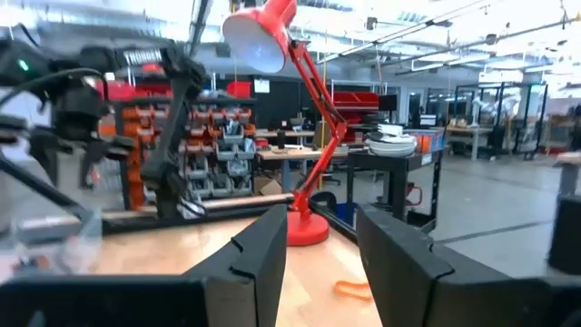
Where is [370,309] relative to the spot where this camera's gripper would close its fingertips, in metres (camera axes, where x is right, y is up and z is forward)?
(0.099, -0.181, 0.295)

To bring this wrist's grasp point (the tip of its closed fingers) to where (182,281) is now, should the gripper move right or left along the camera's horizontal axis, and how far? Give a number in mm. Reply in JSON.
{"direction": "left", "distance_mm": 24}

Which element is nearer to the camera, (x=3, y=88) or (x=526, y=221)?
(x=3, y=88)

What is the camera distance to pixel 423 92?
576.5cm

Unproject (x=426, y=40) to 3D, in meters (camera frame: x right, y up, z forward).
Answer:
(2.535, 2.350, 5.508)

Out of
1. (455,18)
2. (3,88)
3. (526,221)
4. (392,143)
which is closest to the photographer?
(3,88)

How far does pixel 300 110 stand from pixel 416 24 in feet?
8.431

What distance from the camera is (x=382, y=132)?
7.113 ft

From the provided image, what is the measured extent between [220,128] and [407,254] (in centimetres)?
227.4

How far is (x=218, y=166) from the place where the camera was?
229.9 cm

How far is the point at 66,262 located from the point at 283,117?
4.676m

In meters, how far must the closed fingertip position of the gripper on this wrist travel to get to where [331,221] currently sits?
0.596

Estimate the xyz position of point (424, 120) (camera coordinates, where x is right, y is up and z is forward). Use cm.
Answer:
(263.0, 88.7, 581.3)

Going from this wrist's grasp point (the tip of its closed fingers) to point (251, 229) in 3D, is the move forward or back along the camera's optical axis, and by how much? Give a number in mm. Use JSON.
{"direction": "back", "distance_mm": 28}

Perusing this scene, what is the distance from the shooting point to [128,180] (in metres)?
2.437

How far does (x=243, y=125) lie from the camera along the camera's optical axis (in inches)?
89.91

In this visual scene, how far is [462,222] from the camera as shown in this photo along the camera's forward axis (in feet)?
9.608

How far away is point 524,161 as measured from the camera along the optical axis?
18.750 ft

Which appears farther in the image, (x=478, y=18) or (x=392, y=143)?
(x=478, y=18)

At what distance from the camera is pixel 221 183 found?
232.5 centimetres

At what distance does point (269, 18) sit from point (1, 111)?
419 millimetres

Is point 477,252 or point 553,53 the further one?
point 553,53

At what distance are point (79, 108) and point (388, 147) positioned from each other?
5.789ft

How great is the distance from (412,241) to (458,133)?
6.660 m

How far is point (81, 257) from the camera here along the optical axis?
0.455 meters

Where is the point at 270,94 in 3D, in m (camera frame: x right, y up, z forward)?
(-0.350, 1.192, 4.938)

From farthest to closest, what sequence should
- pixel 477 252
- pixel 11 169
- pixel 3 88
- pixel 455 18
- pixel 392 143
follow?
pixel 455 18 > pixel 477 252 > pixel 392 143 > pixel 11 169 > pixel 3 88
